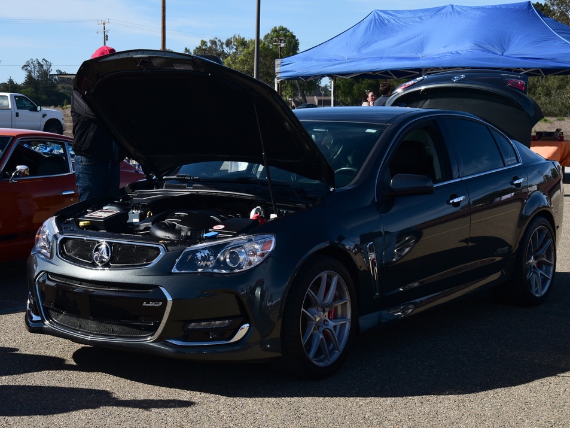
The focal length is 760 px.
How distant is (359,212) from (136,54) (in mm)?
1553

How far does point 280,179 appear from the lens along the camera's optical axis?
4.94m

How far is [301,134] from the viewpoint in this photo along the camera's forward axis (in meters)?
4.36

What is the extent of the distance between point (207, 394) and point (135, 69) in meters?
1.89

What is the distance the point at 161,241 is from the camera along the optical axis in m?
3.98

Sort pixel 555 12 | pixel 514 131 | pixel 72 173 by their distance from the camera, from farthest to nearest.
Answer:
1. pixel 555 12
2. pixel 514 131
3. pixel 72 173

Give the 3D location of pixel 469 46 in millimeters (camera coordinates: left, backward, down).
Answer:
(-4362, -18108, -3966)

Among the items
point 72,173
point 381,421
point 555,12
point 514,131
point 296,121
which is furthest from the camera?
point 555,12

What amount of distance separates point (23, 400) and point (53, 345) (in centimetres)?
104

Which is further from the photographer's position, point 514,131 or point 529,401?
point 514,131

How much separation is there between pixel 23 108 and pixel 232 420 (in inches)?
1197

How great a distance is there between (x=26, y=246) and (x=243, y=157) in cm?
281

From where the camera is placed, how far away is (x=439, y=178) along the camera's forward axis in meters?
5.21

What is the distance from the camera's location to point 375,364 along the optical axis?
14.7 ft

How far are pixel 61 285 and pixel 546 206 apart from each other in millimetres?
3961

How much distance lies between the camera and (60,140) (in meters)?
7.56

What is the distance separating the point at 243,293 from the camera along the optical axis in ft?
12.6

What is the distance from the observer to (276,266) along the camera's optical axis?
393 cm

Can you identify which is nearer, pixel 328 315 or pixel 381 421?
pixel 381 421

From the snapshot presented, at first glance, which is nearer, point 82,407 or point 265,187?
point 82,407

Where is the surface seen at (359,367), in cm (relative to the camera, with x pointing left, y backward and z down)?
(-43, -444, 89)

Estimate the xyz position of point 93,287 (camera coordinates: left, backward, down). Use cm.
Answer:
(101, -402, 38)

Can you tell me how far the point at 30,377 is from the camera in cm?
416
